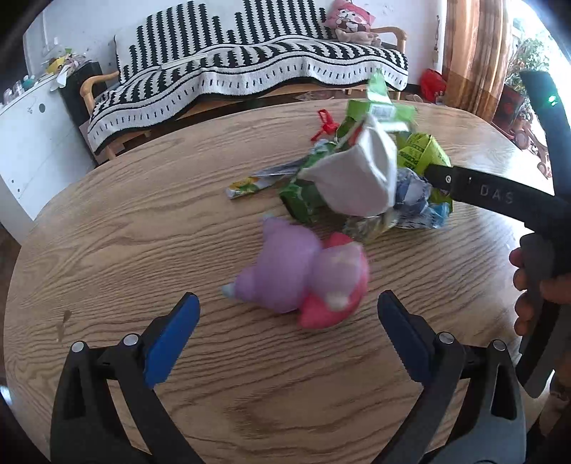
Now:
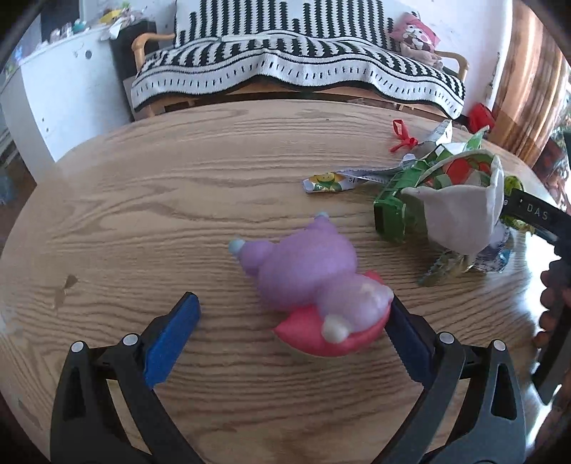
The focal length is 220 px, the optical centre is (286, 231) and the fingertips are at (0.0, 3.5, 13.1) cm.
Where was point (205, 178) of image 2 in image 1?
[152, 208]
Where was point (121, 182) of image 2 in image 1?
[92, 226]
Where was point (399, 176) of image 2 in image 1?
[304, 163]
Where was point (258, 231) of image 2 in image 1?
[196, 239]
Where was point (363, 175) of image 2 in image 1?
[276, 172]
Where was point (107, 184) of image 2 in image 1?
[80, 230]
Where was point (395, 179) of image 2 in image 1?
[300, 167]
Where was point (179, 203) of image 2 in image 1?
[135, 234]
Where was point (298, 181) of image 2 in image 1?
[224, 191]
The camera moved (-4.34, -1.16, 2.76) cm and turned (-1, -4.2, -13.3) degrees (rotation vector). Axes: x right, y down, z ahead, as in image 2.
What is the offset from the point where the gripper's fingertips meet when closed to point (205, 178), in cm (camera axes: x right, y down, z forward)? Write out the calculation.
Match in image 1: (152, 208)
Lens distortion: too large to triangulate
Depth: about 17.8 cm
Right of the camera: about -7.0 cm
Down from the camera: about -4.6 cm
Offset = (right, down, depth) - fingertips = (-7.0, -4.6, 17.8) - (0.0, 3.5, 13.1) = (-7.0, -8.1, 4.7) cm
Between the fingers? no
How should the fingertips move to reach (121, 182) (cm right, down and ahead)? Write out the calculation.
Match in image 1: (92, 226)
Lens distortion: too large to triangulate
Depth: about 17.9 cm
Right of the camera: about -17.3 cm
Down from the camera: about -5.1 cm
Offset = (right, down, depth) - fingertips = (-17.3, -5.1, 17.9) - (0.0, 3.5, 13.1) = (-17.3, -8.6, 4.8) cm
Between the fingers? no
